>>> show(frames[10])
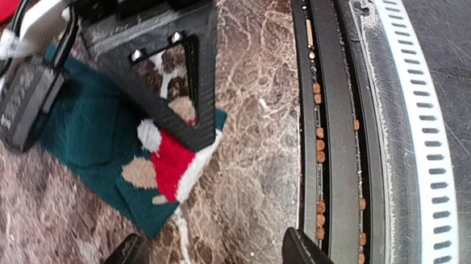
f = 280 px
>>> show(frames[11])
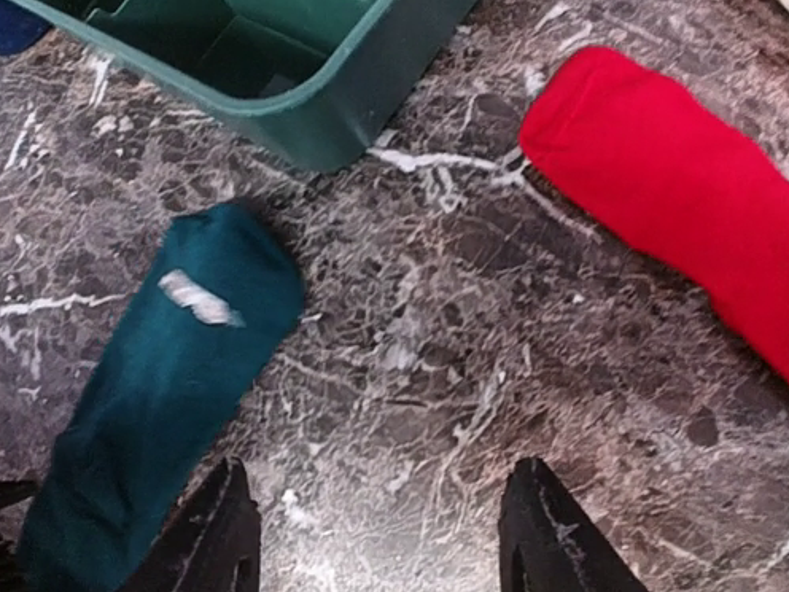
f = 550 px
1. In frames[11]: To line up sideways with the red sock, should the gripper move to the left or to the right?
Right.
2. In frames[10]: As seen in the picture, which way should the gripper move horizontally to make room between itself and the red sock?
Right.
